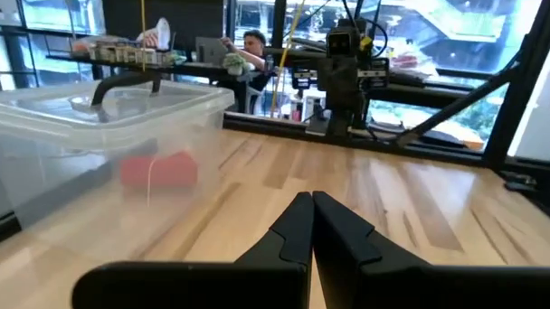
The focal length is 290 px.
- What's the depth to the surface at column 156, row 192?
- ~0.356 m.
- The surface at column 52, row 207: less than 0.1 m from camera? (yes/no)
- No.
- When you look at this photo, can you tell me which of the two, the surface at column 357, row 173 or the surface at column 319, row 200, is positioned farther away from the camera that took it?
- The surface at column 357, row 173.
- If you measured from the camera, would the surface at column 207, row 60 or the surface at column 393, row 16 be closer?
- The surface at column 207, row 60.
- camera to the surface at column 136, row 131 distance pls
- ~0.289 m.
